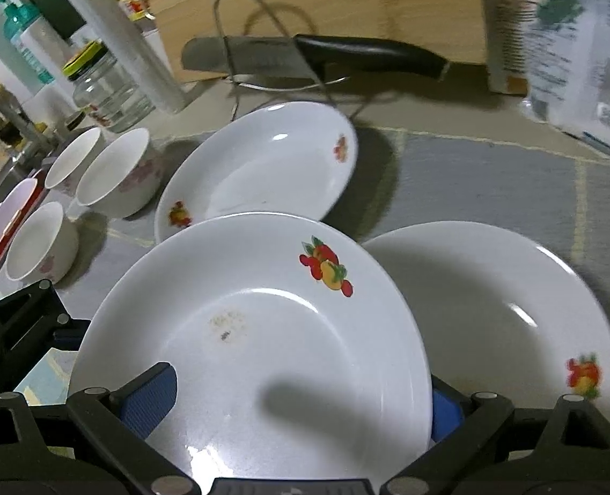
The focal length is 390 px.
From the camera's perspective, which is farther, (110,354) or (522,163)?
(522,163)

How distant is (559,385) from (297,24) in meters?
0.33

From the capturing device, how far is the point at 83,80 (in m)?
0.50

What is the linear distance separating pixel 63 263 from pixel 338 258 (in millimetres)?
367

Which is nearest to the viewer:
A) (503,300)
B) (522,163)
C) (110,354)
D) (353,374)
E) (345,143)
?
(353,374)

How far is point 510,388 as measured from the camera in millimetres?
173

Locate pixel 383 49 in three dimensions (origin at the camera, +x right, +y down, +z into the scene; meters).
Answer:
(0.059, -0.148, 0.267)

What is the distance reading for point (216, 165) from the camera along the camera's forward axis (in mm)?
363

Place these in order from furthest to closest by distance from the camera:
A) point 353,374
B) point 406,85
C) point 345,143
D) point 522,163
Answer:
point 406,85 > point 345,143 > point 522,163 > point 353,374

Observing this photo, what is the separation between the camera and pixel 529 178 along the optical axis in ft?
0.79

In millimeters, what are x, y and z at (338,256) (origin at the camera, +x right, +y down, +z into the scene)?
(12, 3, 147)

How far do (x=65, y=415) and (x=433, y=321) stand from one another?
0.19 m

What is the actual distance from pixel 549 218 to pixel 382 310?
0.16 m

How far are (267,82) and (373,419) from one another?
14.04 inches

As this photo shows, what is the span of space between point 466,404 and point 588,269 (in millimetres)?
158

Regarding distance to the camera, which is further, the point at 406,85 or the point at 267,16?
the point at 406,85

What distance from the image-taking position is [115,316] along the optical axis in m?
0.17

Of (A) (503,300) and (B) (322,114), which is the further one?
(B) (322,114)

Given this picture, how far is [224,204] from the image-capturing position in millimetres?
339

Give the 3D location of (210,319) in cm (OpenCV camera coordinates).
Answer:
(-4.3, 3.3, 17.8)

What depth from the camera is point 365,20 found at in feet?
0.92

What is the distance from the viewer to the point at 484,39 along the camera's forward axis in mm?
239

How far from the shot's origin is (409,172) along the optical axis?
0.28m
